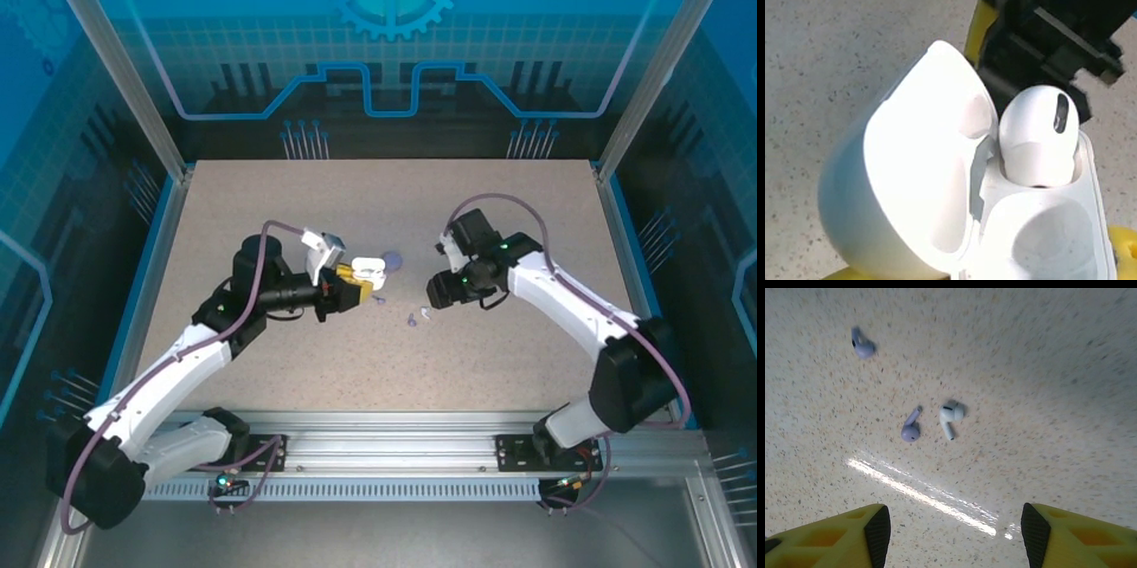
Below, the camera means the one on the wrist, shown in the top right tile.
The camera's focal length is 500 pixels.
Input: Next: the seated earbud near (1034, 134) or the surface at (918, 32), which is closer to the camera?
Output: Should be the seated earbud near (1034, 134).
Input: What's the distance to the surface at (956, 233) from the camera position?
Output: Approximately 2.7 inches.
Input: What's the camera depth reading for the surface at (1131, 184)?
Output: I'd estimate 18.5 inches.
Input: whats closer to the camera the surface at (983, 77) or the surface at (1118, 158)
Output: It's the surface at (983, 77).
